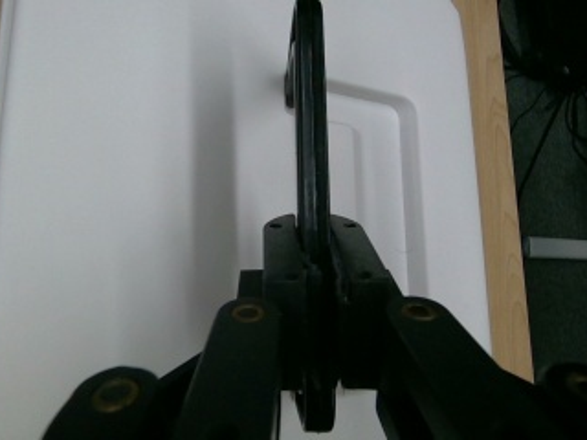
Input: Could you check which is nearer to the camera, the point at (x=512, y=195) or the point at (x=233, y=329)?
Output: The point at (x=233, y=329).
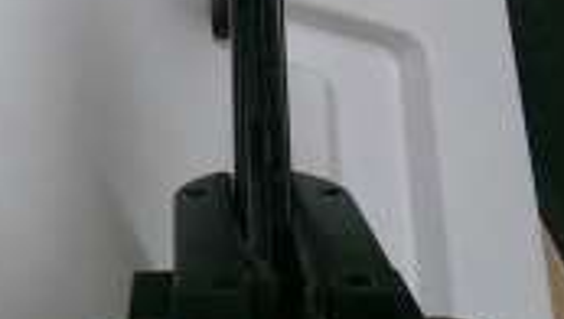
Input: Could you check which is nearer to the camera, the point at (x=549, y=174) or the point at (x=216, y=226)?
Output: The point at (x=216, y=226).
